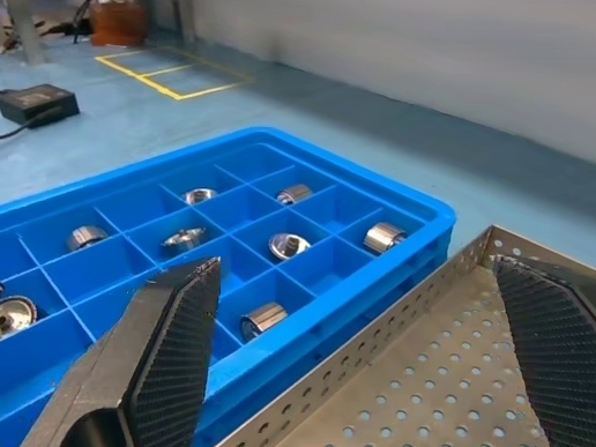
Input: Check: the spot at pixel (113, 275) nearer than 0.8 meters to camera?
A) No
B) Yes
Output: B
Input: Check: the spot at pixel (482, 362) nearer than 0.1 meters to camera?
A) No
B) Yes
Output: A
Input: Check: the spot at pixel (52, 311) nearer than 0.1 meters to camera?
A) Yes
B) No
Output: B
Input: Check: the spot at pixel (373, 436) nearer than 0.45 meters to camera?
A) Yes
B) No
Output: A
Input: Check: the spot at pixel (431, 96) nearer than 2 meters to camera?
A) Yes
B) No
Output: A
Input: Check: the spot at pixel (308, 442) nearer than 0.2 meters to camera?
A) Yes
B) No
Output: B
